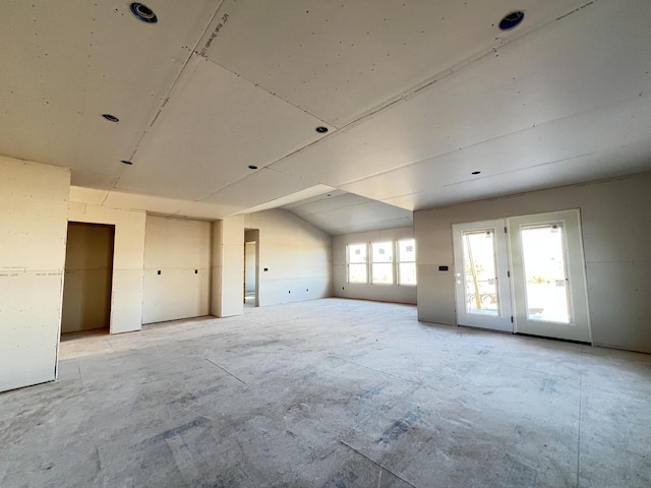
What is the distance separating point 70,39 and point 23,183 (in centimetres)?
265

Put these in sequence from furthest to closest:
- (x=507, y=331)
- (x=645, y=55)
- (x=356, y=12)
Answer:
(x=507, y=331) → (x=645, y=55) → (x=356, y=12)

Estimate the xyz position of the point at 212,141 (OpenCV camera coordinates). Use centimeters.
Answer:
(-117, -105, 275)

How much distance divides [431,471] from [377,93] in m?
2.61

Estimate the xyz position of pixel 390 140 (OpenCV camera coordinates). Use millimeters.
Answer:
(680, -1087, 2814)

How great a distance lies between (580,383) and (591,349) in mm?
1697

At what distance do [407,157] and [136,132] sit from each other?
2877 millimetres

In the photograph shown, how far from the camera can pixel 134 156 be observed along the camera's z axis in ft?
10.1

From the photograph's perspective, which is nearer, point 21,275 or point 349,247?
point 21,275

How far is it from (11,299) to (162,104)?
2.93 m

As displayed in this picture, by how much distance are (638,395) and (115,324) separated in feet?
25.6

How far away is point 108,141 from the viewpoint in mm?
2717

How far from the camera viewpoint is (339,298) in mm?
10758

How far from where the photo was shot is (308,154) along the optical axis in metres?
3.10

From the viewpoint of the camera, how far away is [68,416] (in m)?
2.37

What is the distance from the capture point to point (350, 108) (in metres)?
2.21

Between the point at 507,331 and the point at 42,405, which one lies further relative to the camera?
the point at 507,331

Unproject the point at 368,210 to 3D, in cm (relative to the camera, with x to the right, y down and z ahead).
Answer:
(140, -107, 866)

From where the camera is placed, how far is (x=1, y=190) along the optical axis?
2.96 metres

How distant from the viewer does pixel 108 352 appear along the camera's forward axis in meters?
4.17

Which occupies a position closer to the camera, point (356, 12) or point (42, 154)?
point (356, 12)

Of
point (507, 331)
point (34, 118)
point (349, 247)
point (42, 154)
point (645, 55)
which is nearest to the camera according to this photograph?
point (645, 55)

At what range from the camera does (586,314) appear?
4.23 m
